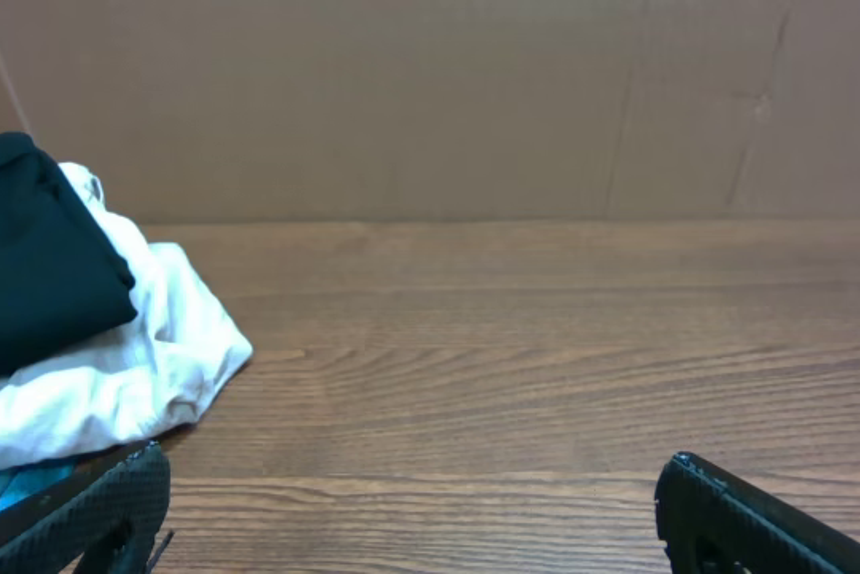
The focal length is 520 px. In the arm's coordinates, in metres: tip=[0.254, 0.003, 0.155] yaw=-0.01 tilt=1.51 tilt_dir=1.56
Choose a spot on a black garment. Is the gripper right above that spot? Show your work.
Black garment: pixel (21, 279)
Spot straight below the gripper: below the image
Offset right in the image: about -0.215 m
Offset up in the image: about 0.175 m
Image right, in the arm's axes = (cos(yaw), sin(yaw)) = (cos(-0.01), sin(-0.01)) = (1.000, -0.010)
Image up, in the arm's axes = (-sin(yaw), cos(yaw)) = (0.010, 1.000)
Move = offset right * image right + offset up * image up = -0.215 * (1.000, -0.010) + 0.175 * (0.010, 1.000) = (-0.213, 0.177) m
Goal = tip + move = (0.254, 0.003) + (-0.213, 0.177) = (0.041, 0.180) m
Distance to move = sqrt((-0.213)^2 + 0.177^2) = 0.277 m
Lined up (within 0.02 m)? 0.277 >= 0.02, so no
